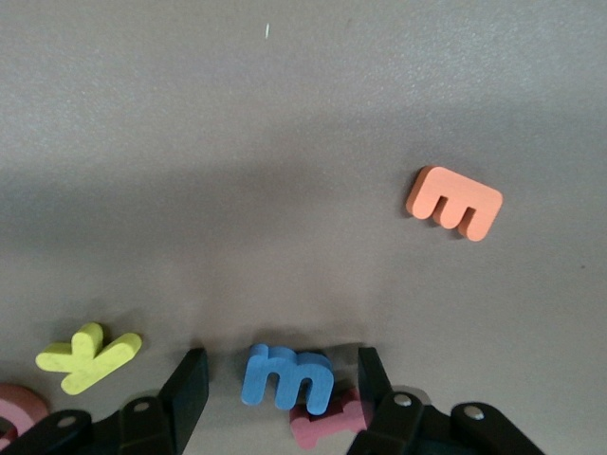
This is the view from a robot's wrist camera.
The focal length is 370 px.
Is the surface at (288, 111) nearer to the camera than the pink letter at (327, 423), or the other way round?
the surface at (288, 111)
From the camera's point of view, is the surface at (299, 95) or the surface at (538, 334) farther away?
the surface at (538, 334)
Quick one: depth of the surface at (511, 207)?
14.3 centimetres
The surface at (457, 272) — depth?
14.9 centimetres
I want to know how far the surface at (567, 155) is from the camera.
13.9 centimetres
